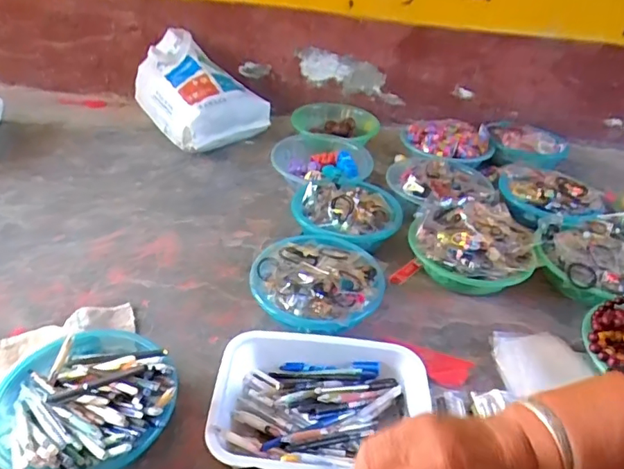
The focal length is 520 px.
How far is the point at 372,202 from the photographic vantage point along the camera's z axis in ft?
3.59

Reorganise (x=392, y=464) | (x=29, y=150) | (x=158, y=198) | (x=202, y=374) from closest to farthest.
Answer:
1. (x=392, y=464)
2. (x=202, y=374)
3. (x=158, y=198)
4. (x=29, y=150)

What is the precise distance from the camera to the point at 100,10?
152.1 cm

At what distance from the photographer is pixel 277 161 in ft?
4.21

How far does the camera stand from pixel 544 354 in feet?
2.78

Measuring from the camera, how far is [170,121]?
1420mm

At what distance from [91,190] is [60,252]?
0.23 m

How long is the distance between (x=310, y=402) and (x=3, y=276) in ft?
2.05

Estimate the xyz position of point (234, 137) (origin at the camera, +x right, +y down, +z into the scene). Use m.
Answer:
(-0.216, -0.268, 1.433)

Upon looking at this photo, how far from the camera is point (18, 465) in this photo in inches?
21.88

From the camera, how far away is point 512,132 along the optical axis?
1.43m

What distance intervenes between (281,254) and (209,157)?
1.925ft

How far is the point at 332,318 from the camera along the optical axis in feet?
2.68

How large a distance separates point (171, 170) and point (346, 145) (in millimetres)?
475

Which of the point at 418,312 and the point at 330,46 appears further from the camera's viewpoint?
the point at 330,46

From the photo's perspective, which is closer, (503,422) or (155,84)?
(503,422)

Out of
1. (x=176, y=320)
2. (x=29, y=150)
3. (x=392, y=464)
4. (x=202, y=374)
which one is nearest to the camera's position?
(x=392, y=464)

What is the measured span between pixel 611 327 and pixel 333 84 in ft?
3.50

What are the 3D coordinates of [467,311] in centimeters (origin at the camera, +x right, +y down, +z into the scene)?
(29.0, 14.3, 96.4)

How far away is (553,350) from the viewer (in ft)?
2.82

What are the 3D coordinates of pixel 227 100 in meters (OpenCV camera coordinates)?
(-0.231, -0.366, 1.418)

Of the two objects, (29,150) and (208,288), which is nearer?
(208,288)

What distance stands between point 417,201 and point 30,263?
2.601 ft
